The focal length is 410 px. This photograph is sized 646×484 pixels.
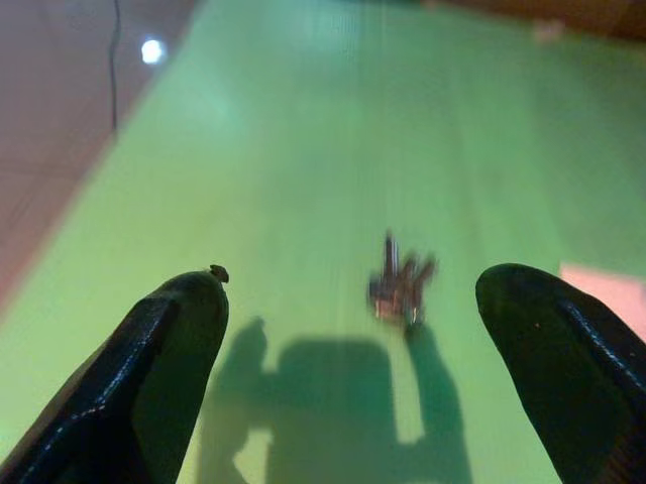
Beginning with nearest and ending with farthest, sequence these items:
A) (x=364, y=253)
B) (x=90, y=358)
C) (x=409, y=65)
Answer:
1. (x=90, y=358)
2. (x=364, y=253)
3. (x=409, y=65)

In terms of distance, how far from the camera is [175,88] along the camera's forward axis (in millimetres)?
282

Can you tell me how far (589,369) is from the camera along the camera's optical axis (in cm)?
6.6

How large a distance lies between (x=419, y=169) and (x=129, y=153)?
6.91 inches

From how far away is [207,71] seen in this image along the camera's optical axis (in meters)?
0.299

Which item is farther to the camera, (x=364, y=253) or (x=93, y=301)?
(x=364, y=253)

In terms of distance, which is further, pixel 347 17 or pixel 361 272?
pixel 347 17

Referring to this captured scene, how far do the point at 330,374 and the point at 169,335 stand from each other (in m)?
0.113

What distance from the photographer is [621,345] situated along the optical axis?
0.065 metres

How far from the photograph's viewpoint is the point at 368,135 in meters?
0.273

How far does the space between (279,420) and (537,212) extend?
194 mm

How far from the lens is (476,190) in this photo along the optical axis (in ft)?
0.830

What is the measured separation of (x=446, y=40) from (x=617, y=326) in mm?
375

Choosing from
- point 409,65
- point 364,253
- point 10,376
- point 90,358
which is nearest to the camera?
point 90,358

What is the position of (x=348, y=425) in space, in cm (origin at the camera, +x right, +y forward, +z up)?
(0.8, 16.1, -7.2)

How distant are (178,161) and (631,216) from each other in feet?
0.932

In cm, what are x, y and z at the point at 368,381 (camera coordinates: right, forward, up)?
(1.7, 17.3, -5.8)

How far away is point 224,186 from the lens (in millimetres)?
229

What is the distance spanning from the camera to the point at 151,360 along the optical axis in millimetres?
65

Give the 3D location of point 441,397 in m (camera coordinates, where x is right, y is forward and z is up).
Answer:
(0.048, 0.172, -0.065)

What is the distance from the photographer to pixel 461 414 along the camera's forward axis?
16.8 centimetres

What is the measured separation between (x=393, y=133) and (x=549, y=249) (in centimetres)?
12.2
